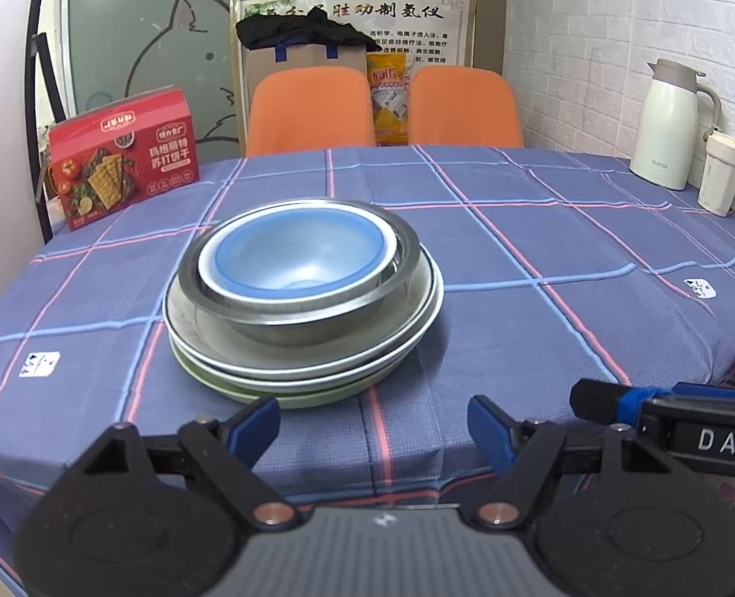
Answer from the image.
Estimate the camera's range to the table seen at (557, 284). I need it in inches. Digits only. -> 11.6
how far away is the surface at (646, 141) from the camera in this shot
I need it in inches. Digits only. -> 21.7
The surface at (223, 98) and the surface at (245, 417): which one is nearer to the camera? -> surface at (245, 417)
Is the surface at (540, 47) in front of the surface at (623, 331), as seen from the camera? Reply YES or NO. -> NO.
What depth would a depth sensor at the camera report for the surface at (523, 26), in inches? Digits only. -> 43.2
Tell me the distance between the camera and the surface at (366, 293). I need it in inches. Digits only. -> 7.4
